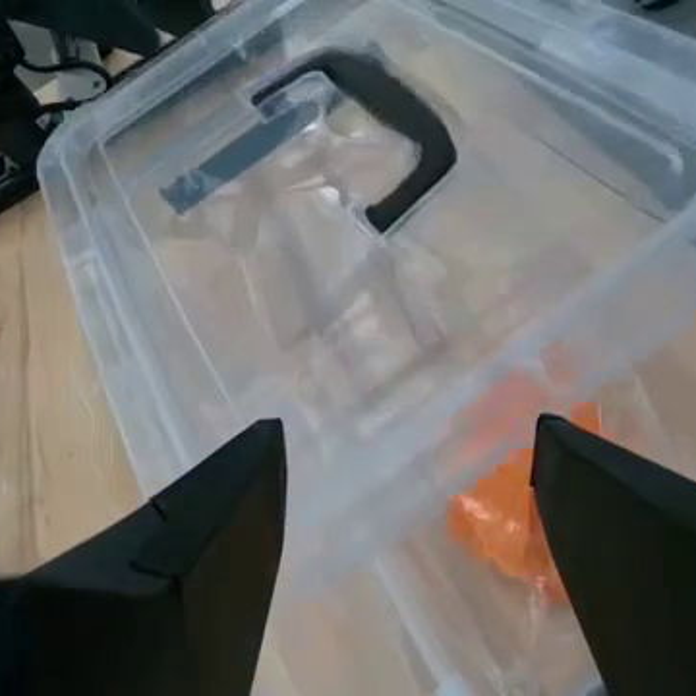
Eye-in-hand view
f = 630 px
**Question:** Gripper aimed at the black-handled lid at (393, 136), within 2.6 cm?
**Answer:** no

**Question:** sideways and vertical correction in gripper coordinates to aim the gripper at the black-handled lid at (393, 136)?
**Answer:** right: 2 cm, up: 4 cm

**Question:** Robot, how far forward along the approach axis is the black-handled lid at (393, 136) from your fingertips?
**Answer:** roughly 37 cm

